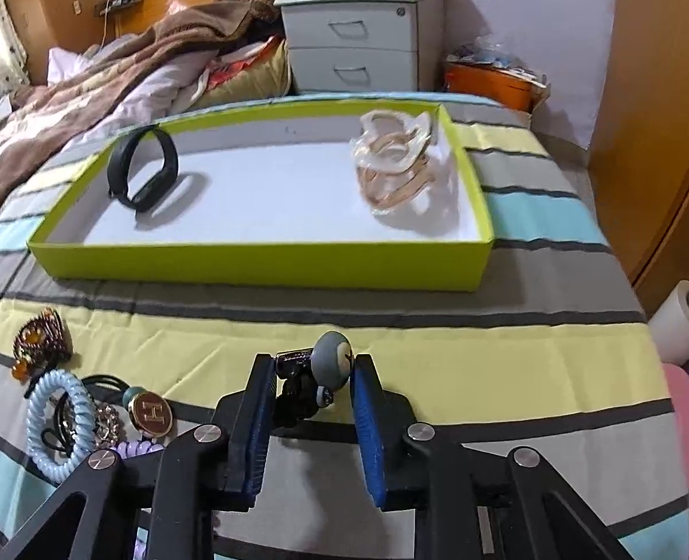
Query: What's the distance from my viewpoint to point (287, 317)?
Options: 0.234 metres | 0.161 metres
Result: 0.161 metres
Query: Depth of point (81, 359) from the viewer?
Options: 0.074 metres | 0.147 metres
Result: 0.147 metres
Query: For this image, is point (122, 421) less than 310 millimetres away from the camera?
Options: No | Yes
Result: Yes
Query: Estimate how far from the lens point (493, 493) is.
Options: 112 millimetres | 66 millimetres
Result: 66 millimetres
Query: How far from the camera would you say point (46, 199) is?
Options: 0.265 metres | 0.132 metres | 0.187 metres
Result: 0.265 metres
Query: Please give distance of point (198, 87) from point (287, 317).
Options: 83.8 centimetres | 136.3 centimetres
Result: 83.8 centimetres
